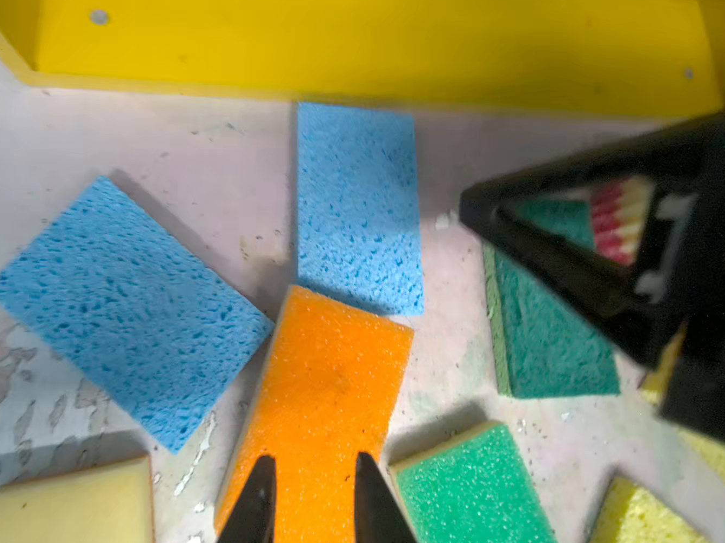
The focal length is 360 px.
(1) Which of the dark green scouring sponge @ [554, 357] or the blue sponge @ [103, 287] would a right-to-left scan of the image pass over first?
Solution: the dark green scouring sponge
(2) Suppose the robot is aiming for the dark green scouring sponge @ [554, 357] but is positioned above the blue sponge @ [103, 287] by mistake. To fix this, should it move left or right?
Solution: right
